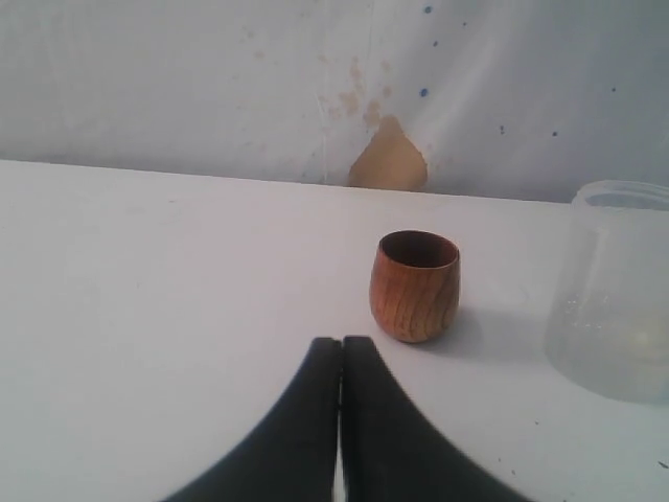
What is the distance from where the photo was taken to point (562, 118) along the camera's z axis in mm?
713

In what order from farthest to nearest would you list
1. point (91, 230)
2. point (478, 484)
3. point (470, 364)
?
point (91, 230)
point (470, 364)
point (478, 484)

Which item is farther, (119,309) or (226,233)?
(226,233)

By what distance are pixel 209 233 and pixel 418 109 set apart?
1.111 ft

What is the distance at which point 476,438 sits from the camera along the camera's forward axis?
348mm

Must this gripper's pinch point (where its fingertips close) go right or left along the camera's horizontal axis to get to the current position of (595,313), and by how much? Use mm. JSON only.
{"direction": "right", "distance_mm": 185}

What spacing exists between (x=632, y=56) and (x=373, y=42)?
33.4 cm

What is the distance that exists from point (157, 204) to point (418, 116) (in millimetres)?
375

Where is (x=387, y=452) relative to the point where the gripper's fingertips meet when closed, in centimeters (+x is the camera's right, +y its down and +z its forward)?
(0.6, -0.1, -4.8)

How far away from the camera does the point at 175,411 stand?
1.175 feet

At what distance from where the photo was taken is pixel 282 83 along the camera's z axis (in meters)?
0.721

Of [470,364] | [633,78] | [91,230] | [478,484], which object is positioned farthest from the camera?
[633,78]

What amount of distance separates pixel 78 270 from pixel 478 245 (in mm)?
433

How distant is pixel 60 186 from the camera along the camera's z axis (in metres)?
0.705

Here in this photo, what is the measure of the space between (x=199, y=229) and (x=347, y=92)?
28.4 centimetres

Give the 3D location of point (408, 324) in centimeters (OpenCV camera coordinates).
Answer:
(5.9, 7.7, 40.9)

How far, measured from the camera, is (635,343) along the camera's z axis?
1.200 ft

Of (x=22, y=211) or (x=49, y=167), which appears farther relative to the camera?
(x=49, y=167)

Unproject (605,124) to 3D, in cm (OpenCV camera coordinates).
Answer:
(37.3, -14.1, 71.3)

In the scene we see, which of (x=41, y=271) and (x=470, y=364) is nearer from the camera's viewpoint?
(x=470, y=364)

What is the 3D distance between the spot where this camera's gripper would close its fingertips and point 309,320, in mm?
342

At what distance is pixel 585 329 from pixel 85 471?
348 millimetres

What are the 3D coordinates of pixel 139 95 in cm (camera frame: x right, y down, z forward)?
(-27.8, -19.0, 74.5)

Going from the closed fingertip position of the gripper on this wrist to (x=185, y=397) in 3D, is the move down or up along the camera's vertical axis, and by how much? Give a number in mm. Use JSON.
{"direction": "down", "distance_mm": 89}

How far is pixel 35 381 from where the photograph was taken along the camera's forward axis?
14.91 inches

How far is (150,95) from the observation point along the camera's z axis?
0.744 metres

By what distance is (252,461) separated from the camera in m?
0.068
